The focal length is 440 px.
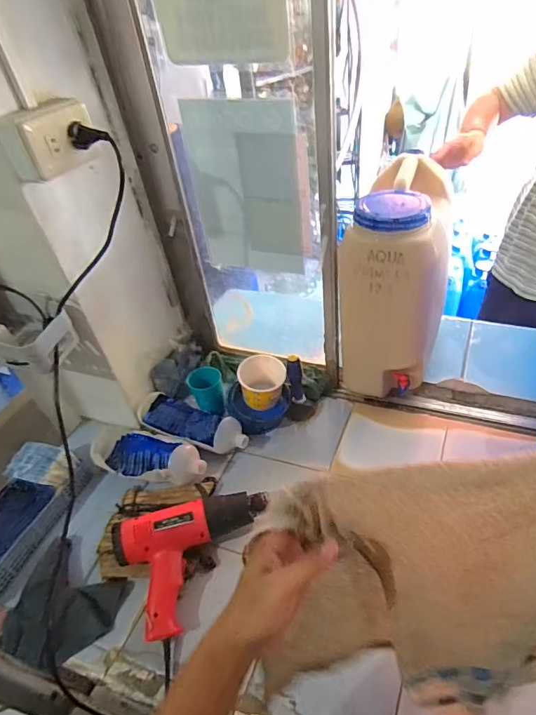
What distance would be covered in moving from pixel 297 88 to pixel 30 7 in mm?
354

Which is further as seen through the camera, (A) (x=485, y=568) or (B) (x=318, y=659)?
(B) (x=318, y=659)

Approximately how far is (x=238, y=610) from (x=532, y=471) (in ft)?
0.871

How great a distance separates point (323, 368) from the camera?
3.248 ft

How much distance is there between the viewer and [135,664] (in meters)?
0.618

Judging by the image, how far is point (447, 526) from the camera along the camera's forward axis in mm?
369

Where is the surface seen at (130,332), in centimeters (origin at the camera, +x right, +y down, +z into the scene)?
(-26.8, -4.4, 92.4)

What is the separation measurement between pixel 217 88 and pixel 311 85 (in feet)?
0.511

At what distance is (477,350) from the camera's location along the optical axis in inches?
40.43

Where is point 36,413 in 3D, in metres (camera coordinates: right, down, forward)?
(-0.543, 0.141, 1.100)

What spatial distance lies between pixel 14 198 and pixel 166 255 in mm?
303

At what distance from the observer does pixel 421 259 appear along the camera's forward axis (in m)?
0.712

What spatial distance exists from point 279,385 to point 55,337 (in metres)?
0.403

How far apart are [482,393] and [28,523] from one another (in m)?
0.912

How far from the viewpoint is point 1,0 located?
0.613 m

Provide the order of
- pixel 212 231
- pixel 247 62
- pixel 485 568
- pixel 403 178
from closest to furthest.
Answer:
pixel 485 568, pixel 247 62, pixel 403 178, pixel 212 231

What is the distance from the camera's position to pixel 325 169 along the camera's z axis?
72.4cm

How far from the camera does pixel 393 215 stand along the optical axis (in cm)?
69.3

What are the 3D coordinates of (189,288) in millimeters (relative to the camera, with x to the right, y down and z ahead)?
(-163, -143, 1000)

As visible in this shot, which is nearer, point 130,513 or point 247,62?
point 247,62

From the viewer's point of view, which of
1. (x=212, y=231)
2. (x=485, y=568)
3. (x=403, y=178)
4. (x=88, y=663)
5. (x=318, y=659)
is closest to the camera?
(x=485, y=568)

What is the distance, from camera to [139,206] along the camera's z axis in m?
0.882

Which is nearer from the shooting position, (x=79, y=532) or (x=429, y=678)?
(x=429, y=678)
